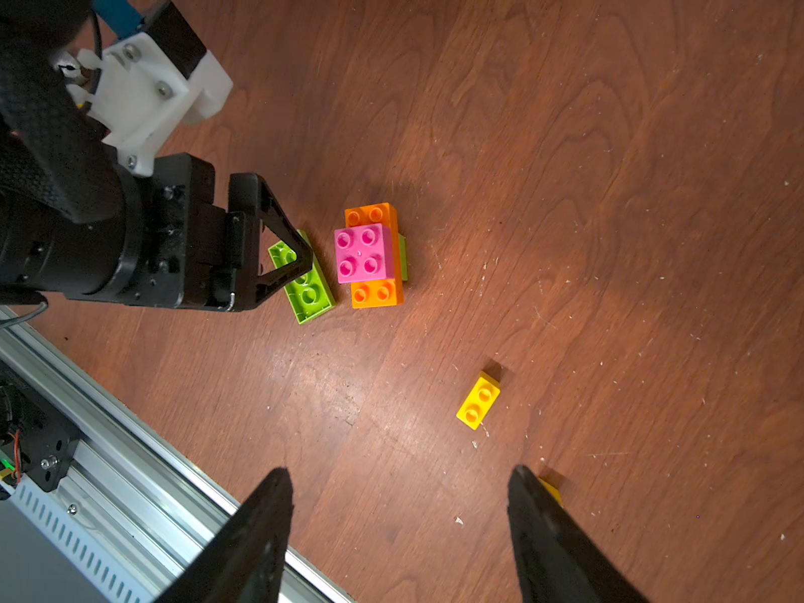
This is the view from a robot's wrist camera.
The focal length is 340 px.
The forward offset of the pink block @ (371, 257) from the gripper's fingertips along the gripper's pointing direction is 13 cm.
Aligning the claw with the pink block @ (371, 257) in the tool frame takes 2 cm to the left and 2 cm up.
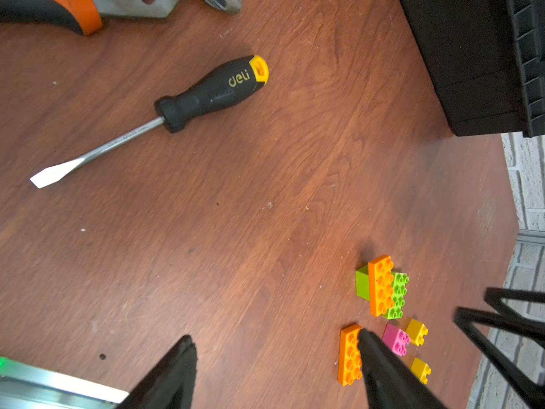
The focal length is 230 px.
The forward offset of the black screwdriver handle @ (211, 92) from the gripper's fingertips along the gripper's pointing direction is 11 cm.
Aligning the claw with the black screwdriver handle @ (211, 92) in the tool frame takes 5 cm to the left and 8 cm up.
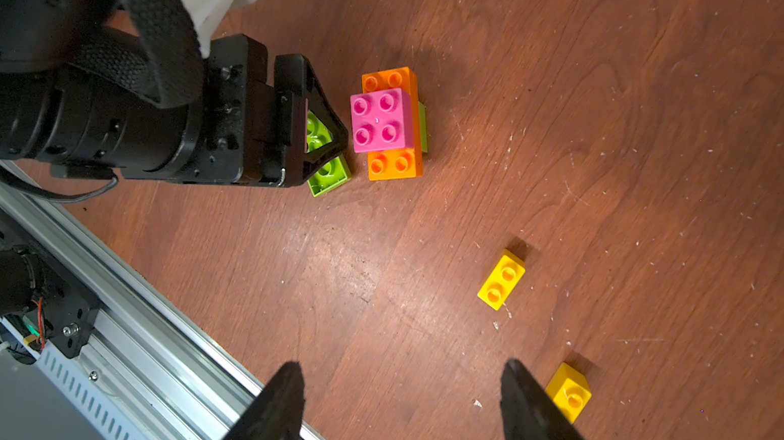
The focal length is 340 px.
The forward offset of the pink block @ (389, 123) from the gripper's fingertips along the gripper's pointing direction is 13 cm.
Aligning the claw with the pink block @ (389, 123) in the tool frame takes 1 cm to the left and 3 cm up.
